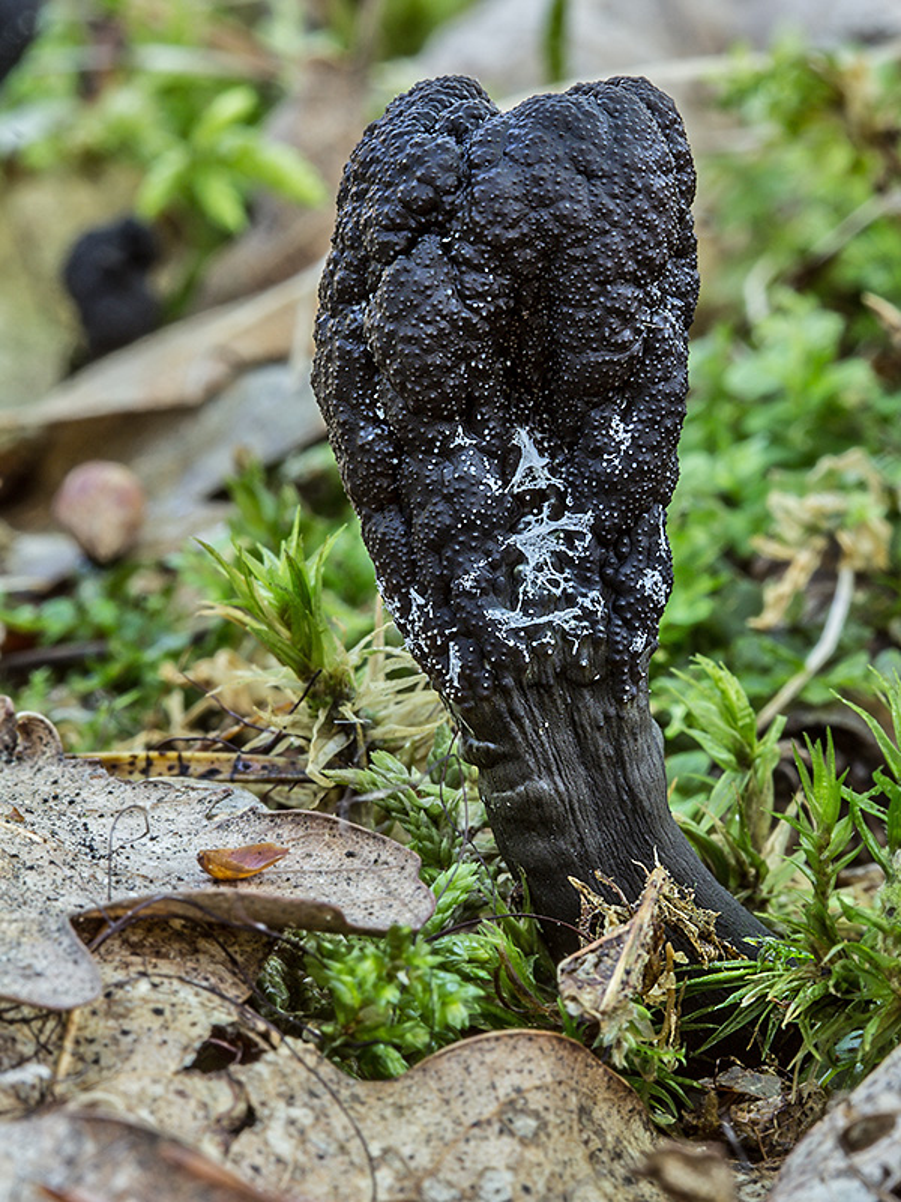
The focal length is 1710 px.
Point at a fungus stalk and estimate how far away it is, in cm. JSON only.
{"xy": [524, 449], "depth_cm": 11.7}
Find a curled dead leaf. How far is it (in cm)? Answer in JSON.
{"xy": [241, 860], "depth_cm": 11.6}
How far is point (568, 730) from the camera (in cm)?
11.9
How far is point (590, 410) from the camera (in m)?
0.116
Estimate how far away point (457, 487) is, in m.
0.114
